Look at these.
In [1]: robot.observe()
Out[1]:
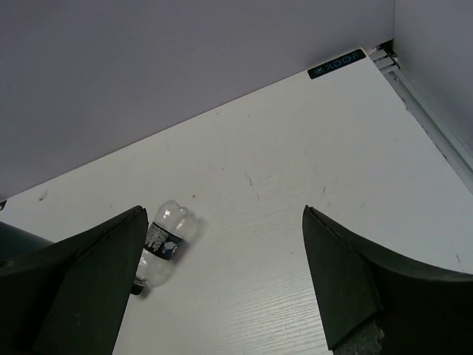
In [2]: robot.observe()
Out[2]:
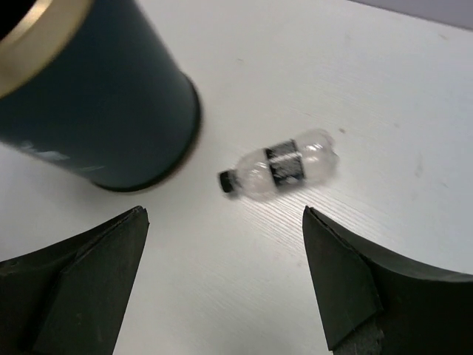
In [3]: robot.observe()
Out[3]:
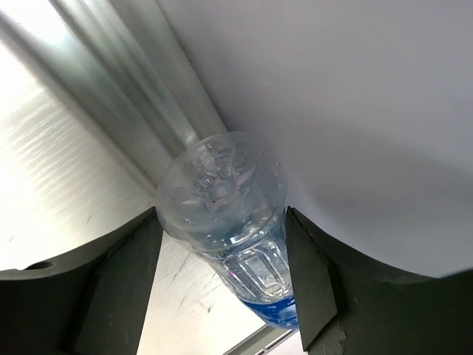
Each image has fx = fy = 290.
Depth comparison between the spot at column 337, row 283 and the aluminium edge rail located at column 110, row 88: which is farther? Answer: the aluminium edge rail located at column 110, row 88
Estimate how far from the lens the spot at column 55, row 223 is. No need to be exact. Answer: 13 cm
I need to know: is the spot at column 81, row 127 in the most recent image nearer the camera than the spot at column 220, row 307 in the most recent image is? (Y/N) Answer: Y
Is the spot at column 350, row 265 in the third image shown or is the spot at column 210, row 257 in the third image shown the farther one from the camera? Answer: the spot at column 210, row 257 in the third image shown
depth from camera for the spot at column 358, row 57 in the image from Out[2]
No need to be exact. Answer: 44 cm
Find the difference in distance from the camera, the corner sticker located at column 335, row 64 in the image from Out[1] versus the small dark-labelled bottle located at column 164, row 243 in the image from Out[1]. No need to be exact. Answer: 13 cm
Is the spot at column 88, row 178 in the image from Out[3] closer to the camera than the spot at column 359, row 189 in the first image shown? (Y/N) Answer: Y
